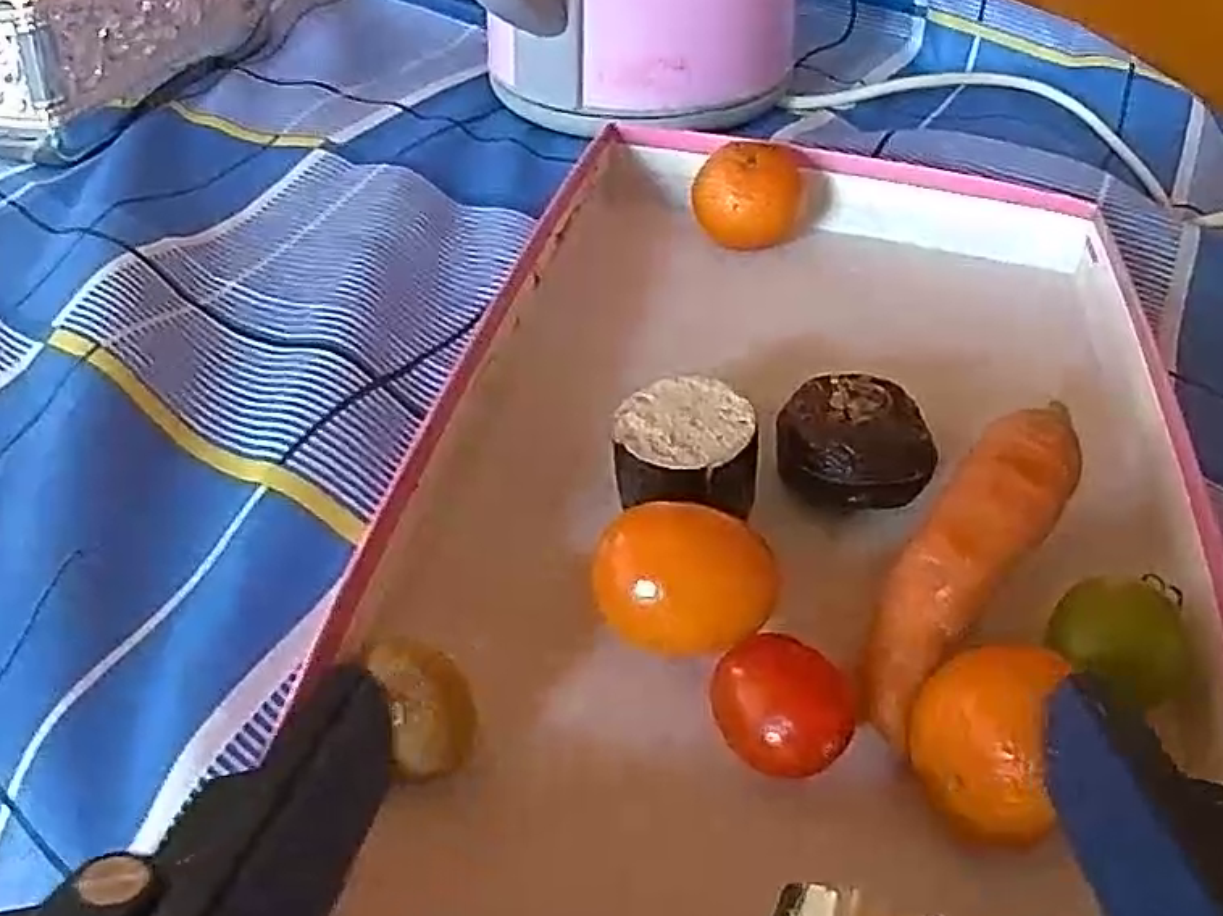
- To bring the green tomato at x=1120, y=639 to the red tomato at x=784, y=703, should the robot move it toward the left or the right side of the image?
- left
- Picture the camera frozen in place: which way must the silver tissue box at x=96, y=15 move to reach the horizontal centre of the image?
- right
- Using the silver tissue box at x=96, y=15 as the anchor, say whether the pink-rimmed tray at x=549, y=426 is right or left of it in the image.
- right
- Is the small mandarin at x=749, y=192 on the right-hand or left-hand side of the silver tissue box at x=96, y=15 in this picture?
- right
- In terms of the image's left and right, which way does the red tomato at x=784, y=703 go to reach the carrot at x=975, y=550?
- right
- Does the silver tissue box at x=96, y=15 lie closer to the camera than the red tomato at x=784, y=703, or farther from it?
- farther
